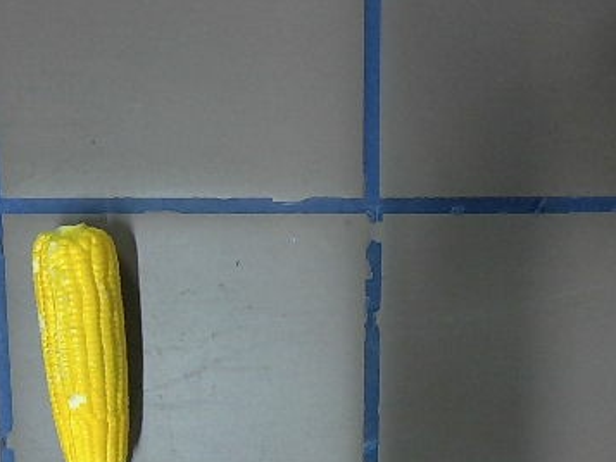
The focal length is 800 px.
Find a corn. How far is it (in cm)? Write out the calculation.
Pixel: (76, 274)
Edge pixels: (46, 376), (127, 366)
Apparent size = sqrt((127 - 46)**2 + (376 - 366)**2) = 82 px
Physical size ~ 4.8 cm
Distance = focal length * physical size / apparent size = 800 * 4.8 / 82 = 46.8 cm
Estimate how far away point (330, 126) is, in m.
0.487
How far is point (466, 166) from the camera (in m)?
0.489
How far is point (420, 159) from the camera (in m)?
0.489
